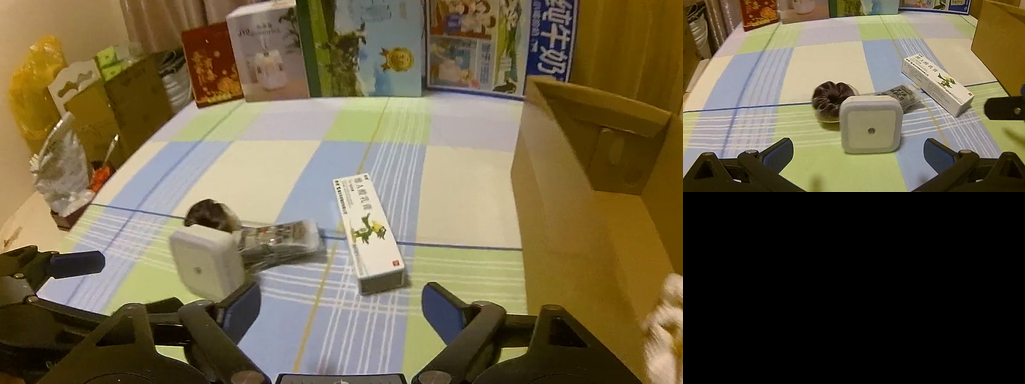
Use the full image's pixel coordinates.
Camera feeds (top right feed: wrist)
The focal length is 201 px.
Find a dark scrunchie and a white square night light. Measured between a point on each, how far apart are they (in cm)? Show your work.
Dark scrunchie: pixel (832, 101), depth ~ 25.2 cm
White square night light: pixel (871, 124), depth ~ 20.2 cm
Offset across the image ~ 5.1 cm
Depth offset = 25.2 - 20.2 = 5.0 cm
Straight-line distance = sqrt(offset across the image**2 + depth offset**2) = sqrt(5.1**2 + 5.0**2) = 7.1 cm
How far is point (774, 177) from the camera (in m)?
0.07
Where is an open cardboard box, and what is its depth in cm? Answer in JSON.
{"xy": [1022, 50], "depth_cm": 24.6}
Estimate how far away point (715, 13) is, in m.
1.10
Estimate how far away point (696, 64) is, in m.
0.95
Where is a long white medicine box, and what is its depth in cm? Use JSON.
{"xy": [937, 85], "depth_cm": 27.5}
